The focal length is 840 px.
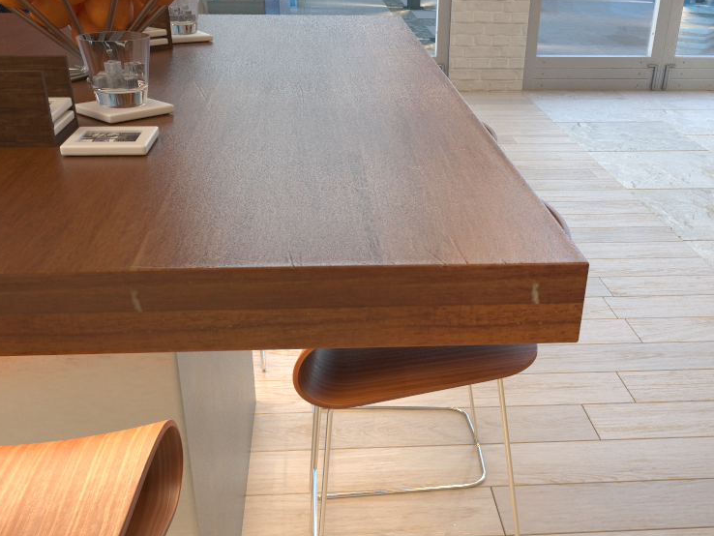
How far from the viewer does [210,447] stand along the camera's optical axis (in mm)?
1335

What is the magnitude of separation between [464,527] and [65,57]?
47.2 inches

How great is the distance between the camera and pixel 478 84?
246 inches

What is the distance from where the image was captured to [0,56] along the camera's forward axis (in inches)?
42.7

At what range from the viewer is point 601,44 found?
627 centimetres

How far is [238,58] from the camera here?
5.28 ft

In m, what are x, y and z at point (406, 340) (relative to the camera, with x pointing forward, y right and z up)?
(0.70, 0.04, -0.06)

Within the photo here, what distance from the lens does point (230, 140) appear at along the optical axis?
105cm

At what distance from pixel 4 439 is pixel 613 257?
8.52 feet

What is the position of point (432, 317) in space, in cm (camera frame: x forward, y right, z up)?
(70, 6, -4)

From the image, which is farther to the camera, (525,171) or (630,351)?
(525,171)

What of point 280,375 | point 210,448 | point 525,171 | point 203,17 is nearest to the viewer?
point 210,448

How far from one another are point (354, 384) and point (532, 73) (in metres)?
5.45

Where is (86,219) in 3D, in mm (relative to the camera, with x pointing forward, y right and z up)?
(782, -242, 42)

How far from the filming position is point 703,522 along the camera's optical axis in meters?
1.76

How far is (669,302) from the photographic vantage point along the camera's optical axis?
9.37 feet

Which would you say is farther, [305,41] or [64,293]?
[305,41]

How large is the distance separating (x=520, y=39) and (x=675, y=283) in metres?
3.53

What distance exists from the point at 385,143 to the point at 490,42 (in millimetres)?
5358

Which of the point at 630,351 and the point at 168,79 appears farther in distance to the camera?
the point at 630,351

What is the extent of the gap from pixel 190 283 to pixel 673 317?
2.38 metres

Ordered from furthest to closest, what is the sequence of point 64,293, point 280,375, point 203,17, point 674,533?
point 280,375, point 203,17, point 674,533, point 64,293

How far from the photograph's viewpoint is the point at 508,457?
1.42m
